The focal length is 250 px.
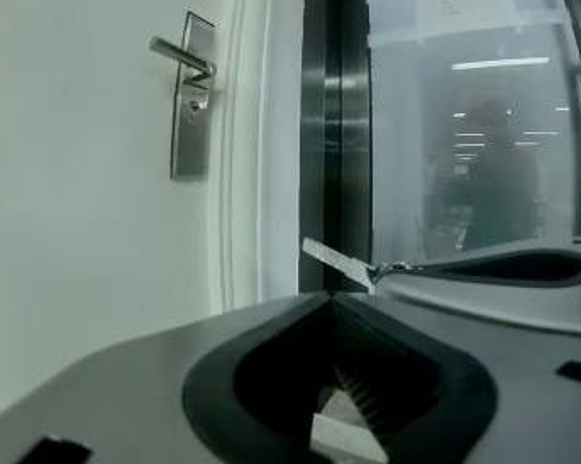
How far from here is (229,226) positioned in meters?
0.526

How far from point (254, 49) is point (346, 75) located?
0.359m

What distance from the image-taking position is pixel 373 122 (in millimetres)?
690

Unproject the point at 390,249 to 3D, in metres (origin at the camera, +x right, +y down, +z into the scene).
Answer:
(0.296, 0.062, 0.743)

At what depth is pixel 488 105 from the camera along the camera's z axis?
0.494 metres

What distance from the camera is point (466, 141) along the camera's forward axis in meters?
0.552

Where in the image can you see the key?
(339, 261)

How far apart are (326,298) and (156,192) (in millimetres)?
404

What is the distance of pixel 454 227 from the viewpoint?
0.623 metres

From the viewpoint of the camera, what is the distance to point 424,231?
67.4 centimetres

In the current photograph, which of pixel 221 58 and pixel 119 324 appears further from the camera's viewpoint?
pixel 221 58

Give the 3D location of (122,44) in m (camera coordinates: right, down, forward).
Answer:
(-0.281, -0.273, 0.305)

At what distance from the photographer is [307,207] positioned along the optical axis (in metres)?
0.724

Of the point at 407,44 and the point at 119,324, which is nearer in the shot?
the point at 119,324

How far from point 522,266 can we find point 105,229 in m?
0.465

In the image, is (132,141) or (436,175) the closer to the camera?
(132,141)

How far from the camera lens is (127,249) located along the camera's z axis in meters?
0.393

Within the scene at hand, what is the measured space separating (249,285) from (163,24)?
0.545 meters
